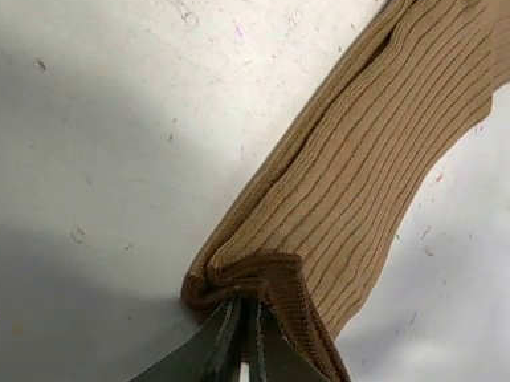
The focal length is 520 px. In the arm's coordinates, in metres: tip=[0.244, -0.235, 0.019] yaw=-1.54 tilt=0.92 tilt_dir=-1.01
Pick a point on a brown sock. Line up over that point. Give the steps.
Brown sock: pixel (506, 3)
Going straight down, the gripper lands at: (243, 310)
Gap right in the image ≈ 0.149 m
Gap up in the image ≈ 0.078 m
Image right, in the arm's axes = (cos(yaw), sin(yaw)) = (cos(-1.54), sin(-1.54)) = (0.031, -1.000)
Image up, in the arm's axes = (-sin(yaw), cos(yaw)) = (1.000, 0.031)
Move = gap right × image right + gap up × image up = 0.149 × (0.031, -1.000) + 0.078 × (1.000, 0.031) = (0.083, -0.147) m
New position = tip + move = (0.244, -0.235) + (0.083, -0.147) = (0.327, -0.382) m
Distance to move = √(0.083² + (-0.147)²) = 0.169 m
Lined up to begin with (within 0.02 m)? 0.169 ≥ 0.02, so no
